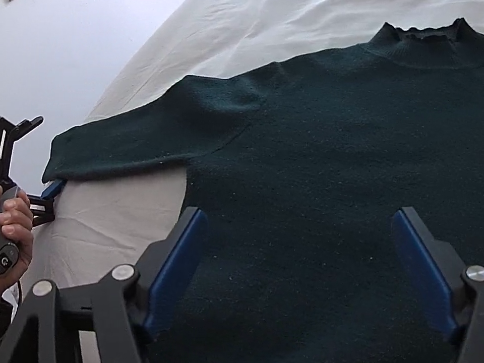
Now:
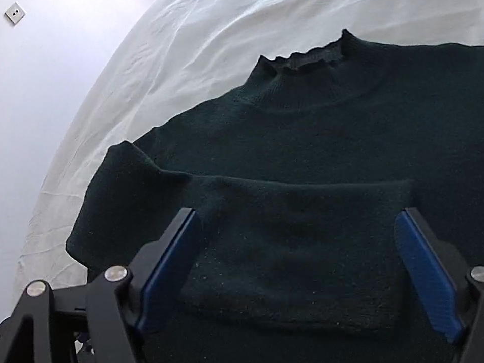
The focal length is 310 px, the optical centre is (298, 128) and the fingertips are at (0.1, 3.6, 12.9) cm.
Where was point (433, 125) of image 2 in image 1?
out of view
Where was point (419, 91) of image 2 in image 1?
out of view
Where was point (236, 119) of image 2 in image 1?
[369, 66]
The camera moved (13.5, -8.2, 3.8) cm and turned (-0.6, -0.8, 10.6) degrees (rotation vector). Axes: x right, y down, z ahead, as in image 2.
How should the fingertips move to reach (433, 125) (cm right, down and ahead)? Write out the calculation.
In image 1: out of view, so can't triangulate
Depth ~ 21.0 cm
Right of the camera ~ 9.8 cm
Down from the camera ~ -0.2 cm
Offset = (right, down, depth) - fingertips = (9.8, -0.2, 21.0) - (0.1, 3.6, 12.9) = (9.7, -3.8, 8.1) cm
Would closing now pinch that exact spot? no
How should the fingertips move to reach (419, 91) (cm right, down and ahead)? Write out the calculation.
In image 1: out of view, so can't triangulate
Depth ~ 23.6 cm
Right of the camera ~ 9.8 cm
Down from the camera ~ -3.0 cm
Offset = (right, down, depth) - fingertips = (9.8, -3.0, 23.6) - (0.1, 3.6, 12.9) = (9.7, -6.6, 10.7) cm
Would closing now pinch that exact spot? no
